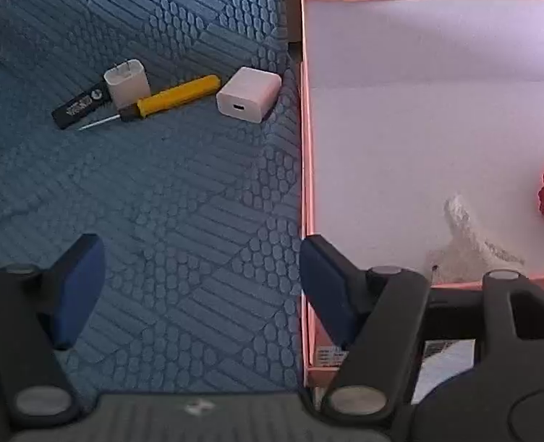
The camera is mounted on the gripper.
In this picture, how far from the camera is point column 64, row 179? 51.2 cm
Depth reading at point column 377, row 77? 52.7 cm
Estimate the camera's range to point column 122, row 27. 49.5 cm
